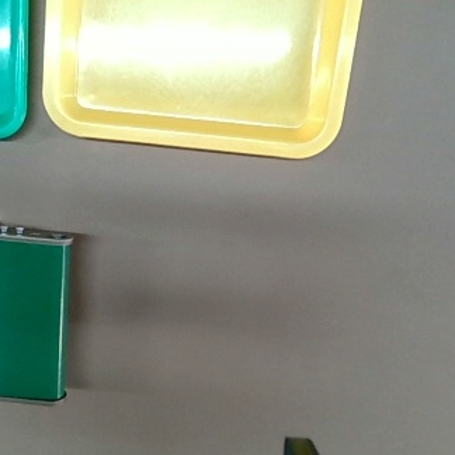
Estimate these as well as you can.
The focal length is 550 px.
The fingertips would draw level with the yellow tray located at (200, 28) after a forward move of 0.352 m.
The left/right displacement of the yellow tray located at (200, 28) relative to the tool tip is 0.046 m to the right.
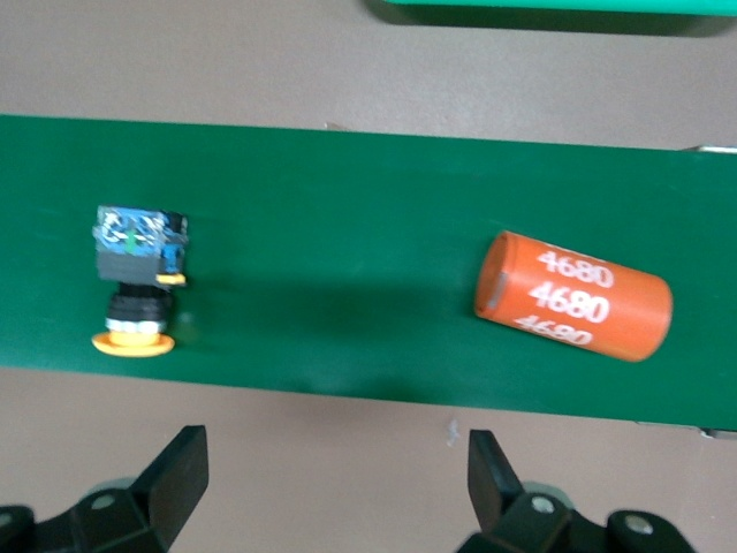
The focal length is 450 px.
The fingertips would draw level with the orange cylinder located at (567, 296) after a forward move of 0.054 m.
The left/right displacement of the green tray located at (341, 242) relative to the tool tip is 0.005 m to the left.
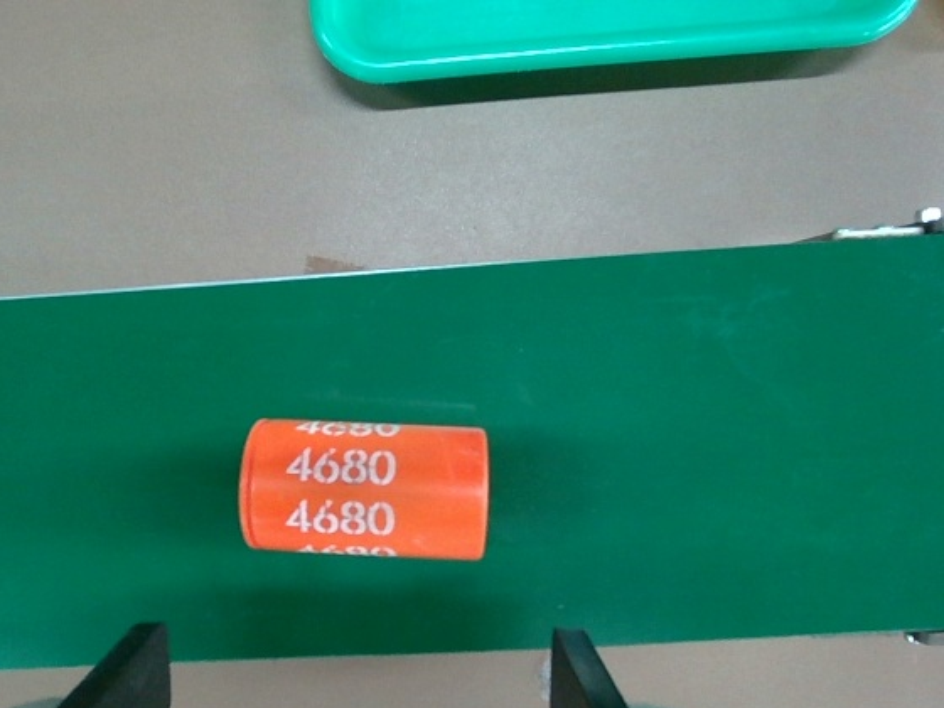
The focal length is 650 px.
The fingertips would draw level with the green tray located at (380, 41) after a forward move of 0.156 m.
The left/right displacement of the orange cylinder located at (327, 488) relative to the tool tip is 0.014 m to the left.
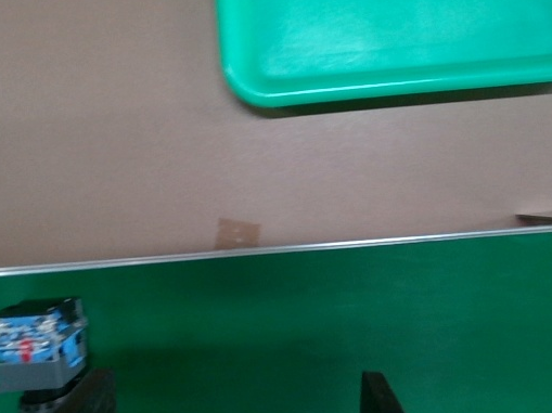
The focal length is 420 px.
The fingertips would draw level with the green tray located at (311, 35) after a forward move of 0.131 m.
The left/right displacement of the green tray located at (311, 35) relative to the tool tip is 0.040 m to the right.
